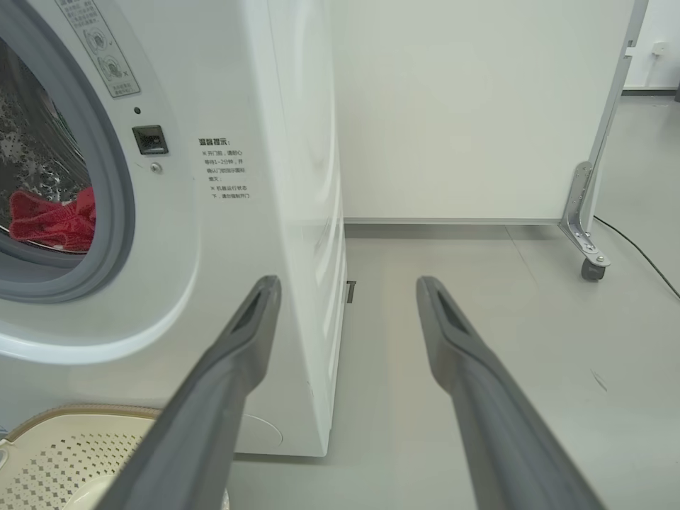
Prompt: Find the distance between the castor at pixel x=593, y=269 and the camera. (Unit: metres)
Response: 0.761 m

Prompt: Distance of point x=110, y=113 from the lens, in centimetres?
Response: 23.6 cm

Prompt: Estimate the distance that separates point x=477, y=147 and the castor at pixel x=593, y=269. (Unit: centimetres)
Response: 36.9 cm

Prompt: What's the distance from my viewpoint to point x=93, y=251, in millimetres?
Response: 301 mm

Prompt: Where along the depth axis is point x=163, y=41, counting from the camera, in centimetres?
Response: 19.4 cm

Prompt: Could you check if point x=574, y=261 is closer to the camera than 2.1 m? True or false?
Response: true

